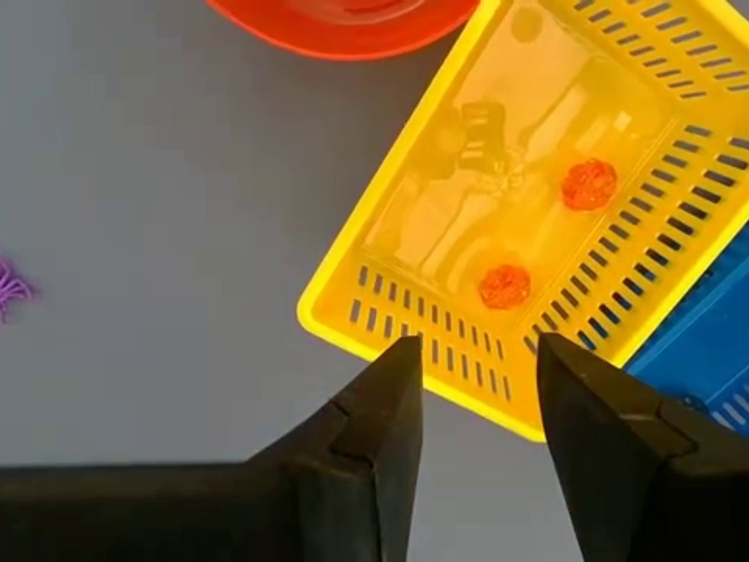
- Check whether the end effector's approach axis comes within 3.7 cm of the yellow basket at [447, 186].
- yes
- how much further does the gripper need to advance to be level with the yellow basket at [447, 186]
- 11.5 cm more.
